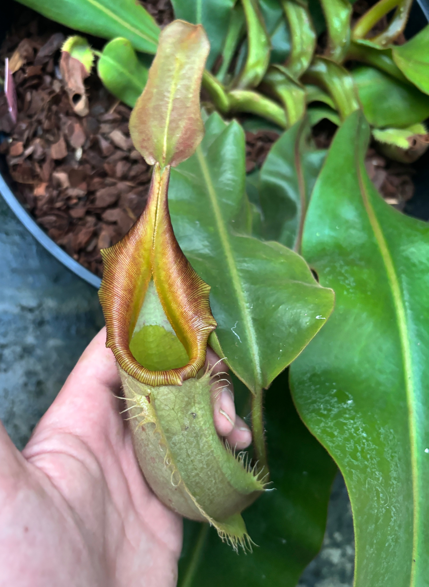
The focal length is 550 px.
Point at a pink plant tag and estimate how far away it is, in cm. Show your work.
Pixel: (10, 91)
Edge pixels: (6, 57), (15, 122)
Size in pixels = sqrt((15 - 6)^2 + (122 - 57)^2) = 66 px
Actual size ≈ 5.3 cm
Distance = focal length * actual size / size in pixels = 550 * 5.3 / 66 = 44.2 cm
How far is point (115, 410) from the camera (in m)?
0.36
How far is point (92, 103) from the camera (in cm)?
47.3
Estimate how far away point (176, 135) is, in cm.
26.1
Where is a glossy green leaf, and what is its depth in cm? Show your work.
Pixel: (242, 262)
Edge pixels: (206, 124), (282, 368)
Size in pixels = sqrt((282 - 206)^2 + (368 - 124)^2) = 256 px
Actual size ≈ 15.1 cm
Distance = focal length * actual size / size in pixels = 550 * 15.1 / 256 = 32.4 cm
